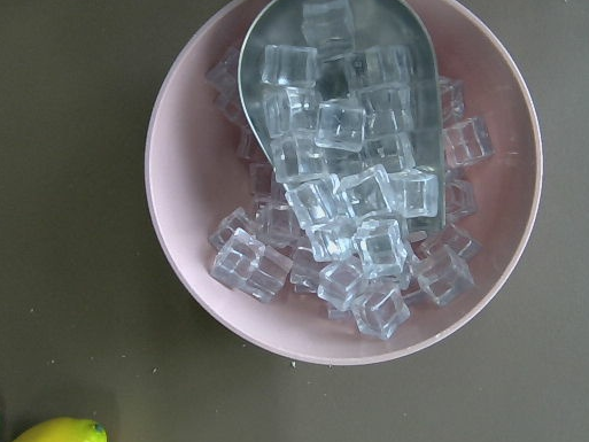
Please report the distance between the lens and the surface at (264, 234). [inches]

Roughly 12.0 in.

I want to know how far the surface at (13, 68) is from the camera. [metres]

Roughly 0.376 m.

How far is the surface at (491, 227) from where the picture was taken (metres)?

Roughly 0.292 m.

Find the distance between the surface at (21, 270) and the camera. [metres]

Roughly 0.382 m.

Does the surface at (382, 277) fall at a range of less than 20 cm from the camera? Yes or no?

No.

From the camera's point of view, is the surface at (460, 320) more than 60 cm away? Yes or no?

No.

